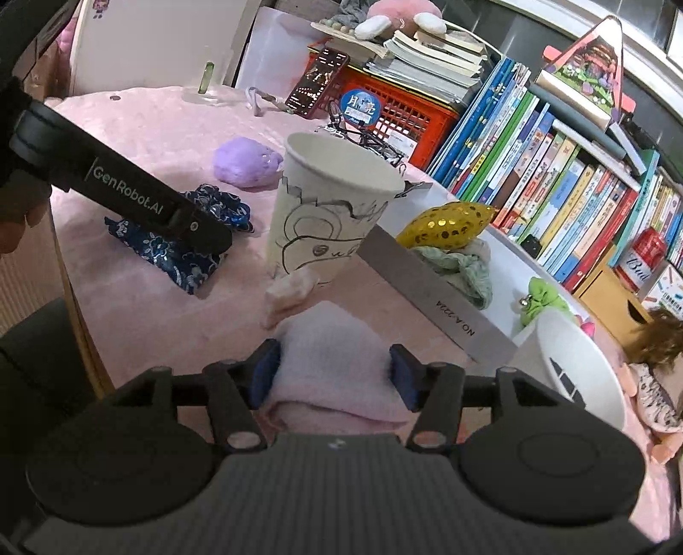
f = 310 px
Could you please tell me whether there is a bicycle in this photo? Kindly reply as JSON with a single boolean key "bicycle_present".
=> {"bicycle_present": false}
Nearer to camera: the point at column 489, row 255, or the point at column 437, row 191?
=> Of the two, the point at column 489, row 255 and the point at column 437, row 191, the one nearest the camera is the point at column 489, row 255.
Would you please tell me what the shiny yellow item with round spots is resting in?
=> It is resting in a shallow open tray or box with a white interior.
Estimate the camera's range to the point at column 398, row 229.
=> The estimated depth of the point at column 398, row 229 from the camera is 33.3 cm.
The point at column 220, row 324 — depth?
=> In this image, the depth of the point at column 220, row 324 is roughly 16.9 cm.
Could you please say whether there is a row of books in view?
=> Yes, there is.
farther from camera: the point at column 214, row 241 or the book spines at column 558, row 204?
=> Between the point at column 214, row 241 and the book spines at column 558, row 204, the greater distance from the camera belongs to the book spines at column 558, row 204.
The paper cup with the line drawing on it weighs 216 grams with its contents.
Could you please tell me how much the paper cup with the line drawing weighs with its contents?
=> The paper cup weighs 216 grams with its contents.
